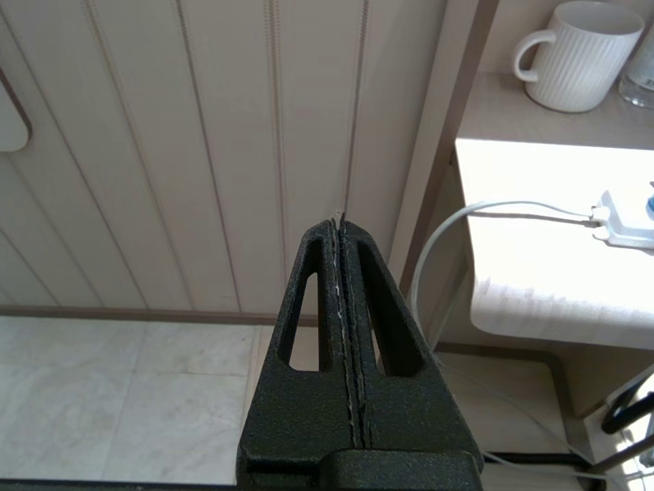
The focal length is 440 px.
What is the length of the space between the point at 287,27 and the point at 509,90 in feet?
0.918

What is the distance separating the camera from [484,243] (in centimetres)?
38.5

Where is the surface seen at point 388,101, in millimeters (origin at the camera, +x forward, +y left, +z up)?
(620, -85, 201)

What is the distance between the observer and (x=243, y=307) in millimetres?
1007

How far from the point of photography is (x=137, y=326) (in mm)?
1022

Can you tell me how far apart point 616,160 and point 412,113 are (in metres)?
0.265

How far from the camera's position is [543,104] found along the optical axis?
511mm

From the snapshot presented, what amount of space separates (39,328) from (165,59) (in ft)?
2.632

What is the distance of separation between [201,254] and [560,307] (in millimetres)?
669

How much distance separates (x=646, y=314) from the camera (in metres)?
0.357

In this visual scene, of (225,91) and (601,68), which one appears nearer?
(601,68)

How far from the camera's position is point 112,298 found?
97.5 cm

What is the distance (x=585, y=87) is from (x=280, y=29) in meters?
0.354

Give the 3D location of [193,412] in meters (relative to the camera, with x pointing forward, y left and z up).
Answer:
(0.905, 0.286, -0.356)

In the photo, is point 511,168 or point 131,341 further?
point 131,341

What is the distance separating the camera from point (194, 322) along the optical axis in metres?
1.039

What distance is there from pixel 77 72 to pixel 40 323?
0.719 m

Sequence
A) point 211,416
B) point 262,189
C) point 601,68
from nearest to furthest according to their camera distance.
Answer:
point 601,68 → point 262,189 → point 211,416

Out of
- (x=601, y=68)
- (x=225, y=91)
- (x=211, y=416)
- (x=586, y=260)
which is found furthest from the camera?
(x=211, y=416)

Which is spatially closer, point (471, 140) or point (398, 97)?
point (471, 140)

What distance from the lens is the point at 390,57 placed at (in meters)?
0.574

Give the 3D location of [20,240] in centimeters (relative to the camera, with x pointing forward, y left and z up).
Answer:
(82.8, 61.6, 1.0)

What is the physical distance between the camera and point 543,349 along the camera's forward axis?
1042mm
